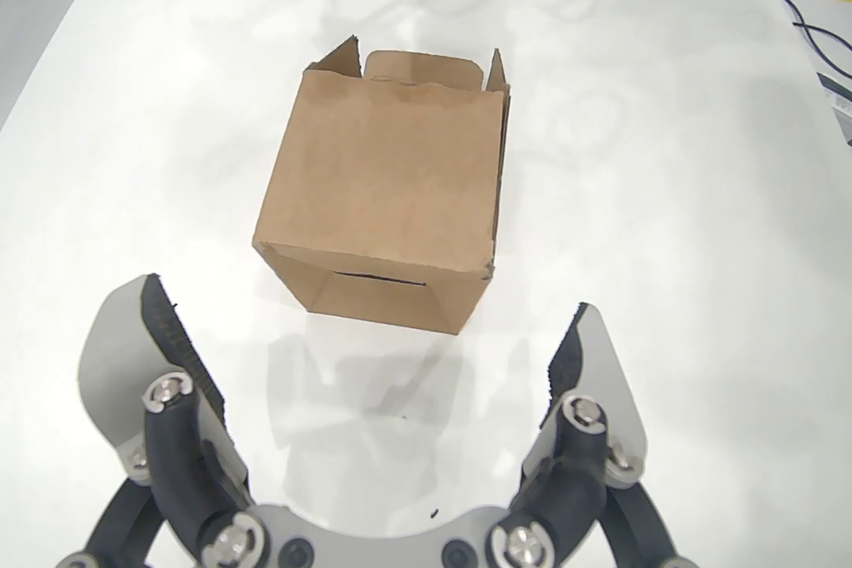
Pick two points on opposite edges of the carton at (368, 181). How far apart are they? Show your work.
Actual span ≈ 8.0 cm
Edge pixels: (272, 172), (498, 194)
Apparent span = √((498 - 272)² + (194 - 172)²) = 227 px
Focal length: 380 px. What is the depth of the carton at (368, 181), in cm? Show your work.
Distance from the camera = focal length × actual span / apparent span = 380 × 8.0 / 227 = 13.4 cm
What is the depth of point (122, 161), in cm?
24.1
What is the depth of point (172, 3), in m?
0.29
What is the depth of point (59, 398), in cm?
19.1
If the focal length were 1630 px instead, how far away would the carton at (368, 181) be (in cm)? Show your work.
Distance from the camera = focal length × actual span / apparent span = 1630 × 8.0 / 227 = 57.4 cm
